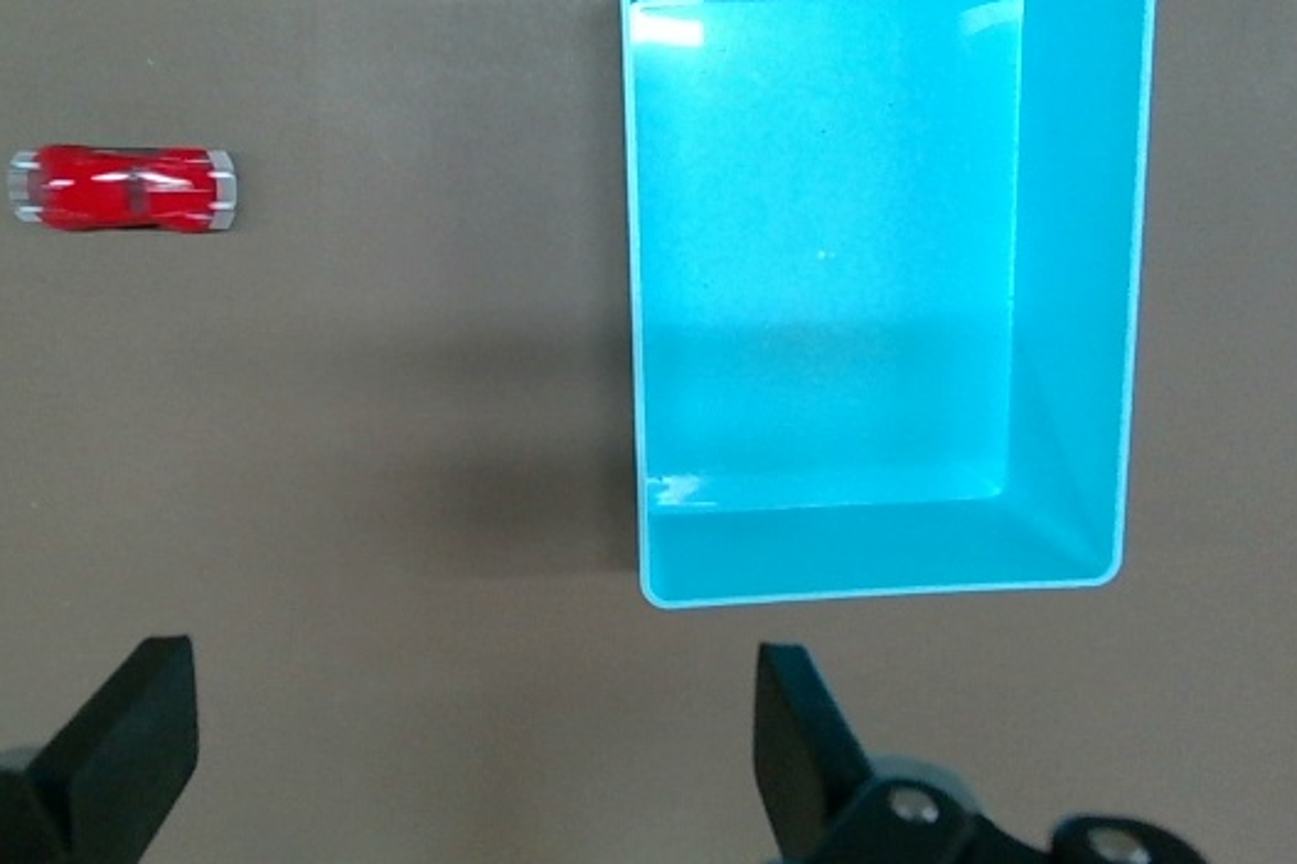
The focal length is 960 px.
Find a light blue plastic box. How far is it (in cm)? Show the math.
Pixel: (889, 119)
Opposite edges: (631, 268), (1137, 251)
Span in the image = sqrt((1137 - 631)^2 + (268 - 251)^2) = 506 px
True span: about 25.4 cm
Depth = focal length * true span / span in the image = 960 * 25.4 / 506 = 48.2 cm
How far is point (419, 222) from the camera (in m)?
0.542
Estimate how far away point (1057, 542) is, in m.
0.506
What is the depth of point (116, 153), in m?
0.515
